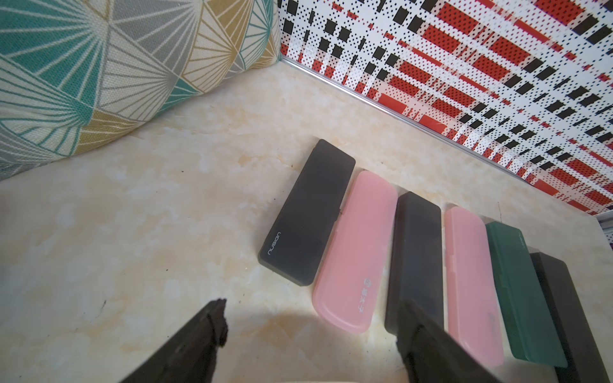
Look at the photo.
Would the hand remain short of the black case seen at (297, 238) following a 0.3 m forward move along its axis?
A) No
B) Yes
A
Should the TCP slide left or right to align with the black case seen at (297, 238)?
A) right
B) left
B
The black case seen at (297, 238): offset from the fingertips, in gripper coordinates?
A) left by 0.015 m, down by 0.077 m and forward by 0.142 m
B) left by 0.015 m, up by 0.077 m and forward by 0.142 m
A
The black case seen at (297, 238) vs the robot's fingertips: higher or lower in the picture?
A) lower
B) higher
B
